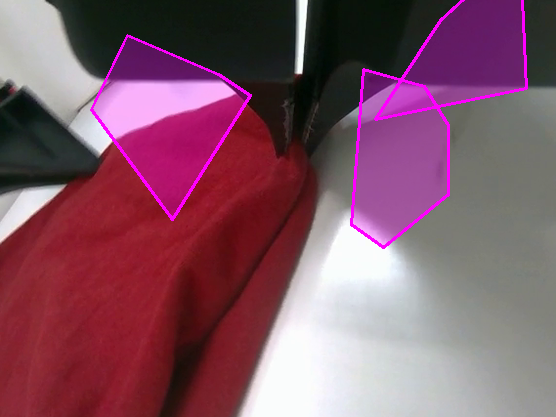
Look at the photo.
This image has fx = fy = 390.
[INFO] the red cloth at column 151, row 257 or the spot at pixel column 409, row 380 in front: the spot at pixel column 409, row 380
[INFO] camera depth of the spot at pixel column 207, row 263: 136 millimeters
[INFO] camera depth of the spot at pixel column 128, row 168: 246 millimeters
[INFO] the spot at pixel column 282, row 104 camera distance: 90 millimeters
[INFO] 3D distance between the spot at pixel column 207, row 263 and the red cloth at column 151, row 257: 46 millimeters
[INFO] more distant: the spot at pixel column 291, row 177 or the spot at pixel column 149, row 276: the spot at pixel column 149, row 276
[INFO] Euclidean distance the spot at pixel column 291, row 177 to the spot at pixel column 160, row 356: 74 millimeters
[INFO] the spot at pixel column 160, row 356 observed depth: 127 millimeters
